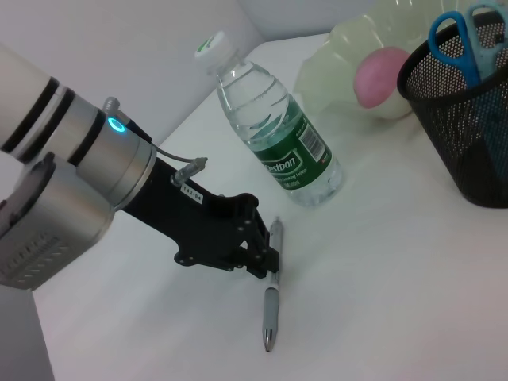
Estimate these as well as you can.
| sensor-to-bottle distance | 0.407 m |
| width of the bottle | 0.057 m |
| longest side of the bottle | 0.179 m |
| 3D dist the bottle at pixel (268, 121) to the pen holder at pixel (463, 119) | 0.165 m |
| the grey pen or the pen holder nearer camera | the pen holder |
